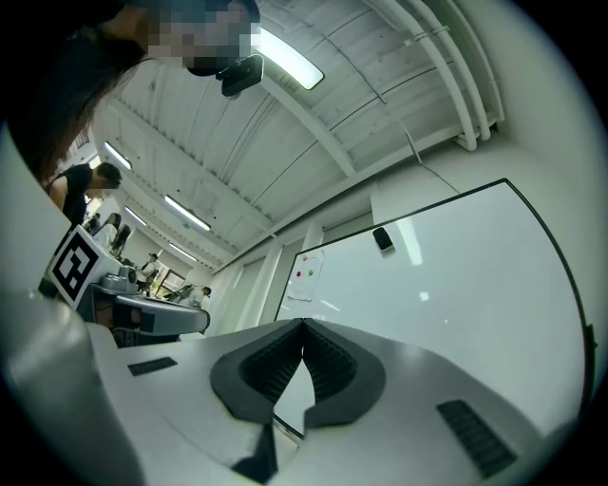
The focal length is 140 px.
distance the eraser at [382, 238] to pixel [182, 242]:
6.32 m
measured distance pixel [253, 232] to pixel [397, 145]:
2.91 m
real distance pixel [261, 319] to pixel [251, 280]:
1.28 m
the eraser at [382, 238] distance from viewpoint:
0.53 m
